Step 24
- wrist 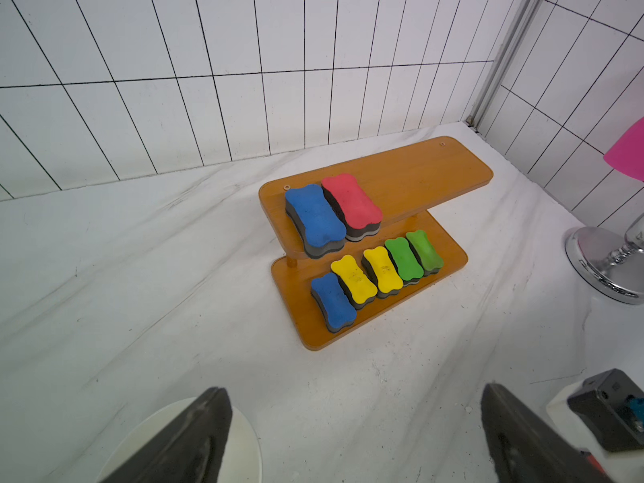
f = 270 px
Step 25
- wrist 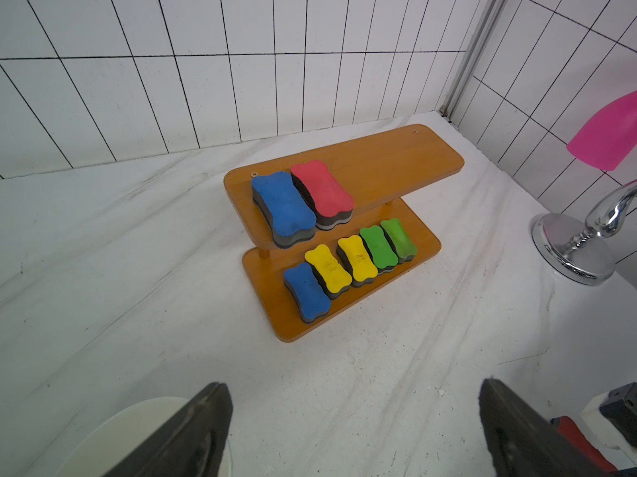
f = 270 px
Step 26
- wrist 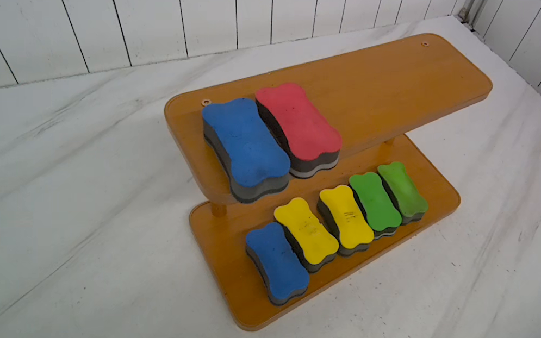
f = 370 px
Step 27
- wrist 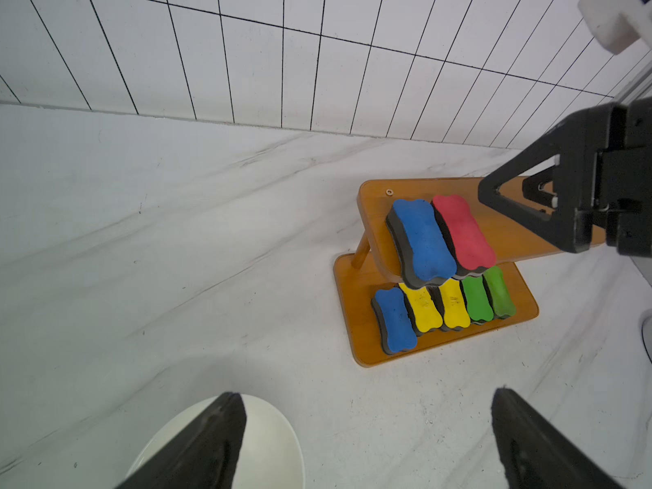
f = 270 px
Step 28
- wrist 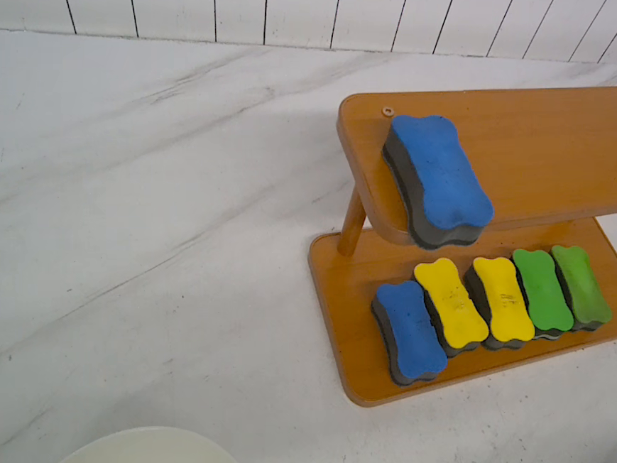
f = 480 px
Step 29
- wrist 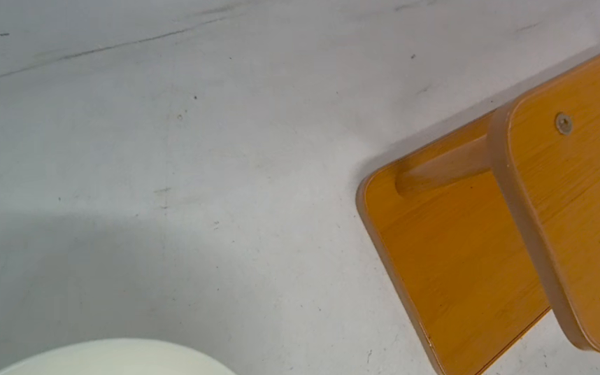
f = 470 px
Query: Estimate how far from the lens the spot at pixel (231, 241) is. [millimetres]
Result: 263
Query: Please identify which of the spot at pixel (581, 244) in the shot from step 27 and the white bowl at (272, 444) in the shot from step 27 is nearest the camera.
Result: spot at pixel (581, 244) in the shot from step 27
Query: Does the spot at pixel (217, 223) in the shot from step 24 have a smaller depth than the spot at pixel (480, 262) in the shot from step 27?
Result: No
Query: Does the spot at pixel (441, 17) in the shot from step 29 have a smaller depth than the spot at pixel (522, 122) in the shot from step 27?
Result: Yes
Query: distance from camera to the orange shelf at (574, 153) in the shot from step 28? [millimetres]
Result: 287
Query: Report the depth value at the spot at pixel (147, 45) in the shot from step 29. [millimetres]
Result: 269
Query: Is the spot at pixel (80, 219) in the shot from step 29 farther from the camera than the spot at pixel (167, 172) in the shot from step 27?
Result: No
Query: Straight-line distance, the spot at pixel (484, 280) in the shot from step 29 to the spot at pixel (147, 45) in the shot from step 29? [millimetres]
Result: 225
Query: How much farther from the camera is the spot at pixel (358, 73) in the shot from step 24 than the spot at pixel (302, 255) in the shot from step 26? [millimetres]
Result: 203
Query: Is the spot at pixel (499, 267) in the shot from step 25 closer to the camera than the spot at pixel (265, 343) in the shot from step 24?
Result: No
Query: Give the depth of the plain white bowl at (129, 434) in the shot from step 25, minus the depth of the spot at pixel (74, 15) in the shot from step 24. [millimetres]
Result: -104
